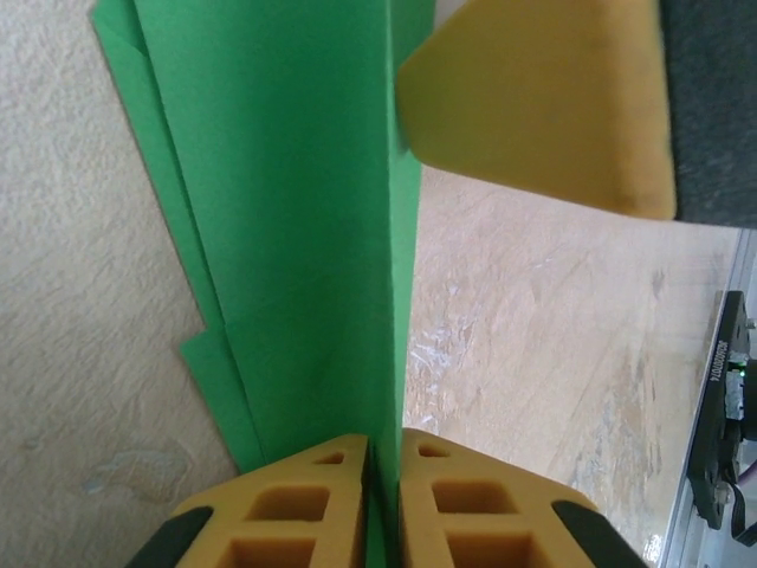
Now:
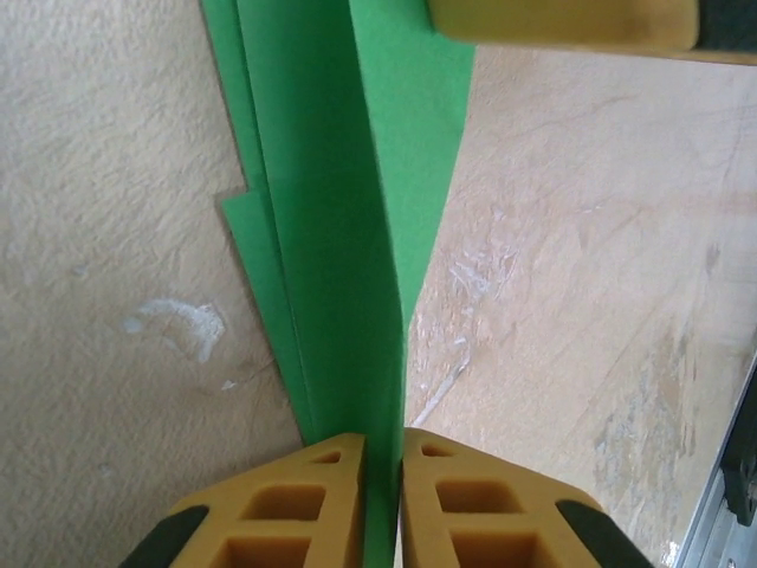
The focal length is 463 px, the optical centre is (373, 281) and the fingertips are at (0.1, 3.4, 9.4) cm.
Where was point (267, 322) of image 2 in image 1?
[234, 449]
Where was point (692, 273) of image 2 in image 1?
[641, 301]
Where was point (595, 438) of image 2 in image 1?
[567, 479]
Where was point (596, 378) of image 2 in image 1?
[562, 421]
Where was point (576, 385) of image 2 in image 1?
[544, 433]
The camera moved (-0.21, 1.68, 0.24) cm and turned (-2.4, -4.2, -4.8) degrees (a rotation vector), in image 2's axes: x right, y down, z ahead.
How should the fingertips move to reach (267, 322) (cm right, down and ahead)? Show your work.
Match in image 1: (234, 449)
Lens distortion: small
With the camera's turn undone = (234, 449) rotated by (2.4, 4.2, 4.8) degrees = (260, 414)
Shift in y = 414 - 322 = 92 px
Pixels from centre = 414 - 281 = 133 px
Depth = (focal length * move down - pixels from centre * move ahead) / shift = (463 * 1.68 - 133 * 0.24) / 92 = (777.84 - 31.92) / 92 = 745.92 / 92 = 8.1 cm
Right of the camera = (x - centre x) * depth / focal length = (267 - 373) * 8.1 / 463 = -1.9 cm
Down from the camera = (y - centre y) * depth / focal length = (322 - 281) * 8.1 / 463 = 0.7 cm
From the fingertips = (right, down, depth) - fingertips = (-1.9, 0.7, 8.1) - (0.1, 3.4, 9.4) = (-2.0, -2.7, -1.3) cm
Would the fingertips close on that exact spot? no
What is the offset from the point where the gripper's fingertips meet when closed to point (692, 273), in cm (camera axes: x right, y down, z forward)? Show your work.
Match in image 1: (641, 301)
Lens distortion: small
With the camera's turn undone = (641, 301) rotated by (2.4, 4.2, 4.8) degrees = (686, 307)
Shift in y = 307 - 273 = 34 px
Pixels from centre = 307 - 281 = 26 px
Depth = (focal length * move down - pixels from centre * move ahead) / shift = (463 * 1.68 - 26 * 0.24) / 34 = (777.84 - 6.24) / 34 = 771.6 / 34 = 22.7 cm
Right of the camera: about 15.9 cm
Down from the camera: about -0.4 cm
From the fingertips = (right, down, depth) - fingertips = (15.9, -0.4, 22.7) - (0.1, 3.4, 9.4) = (15.8, -3.8, 13.3) cm
Would the fingertips close on that exact spot? no
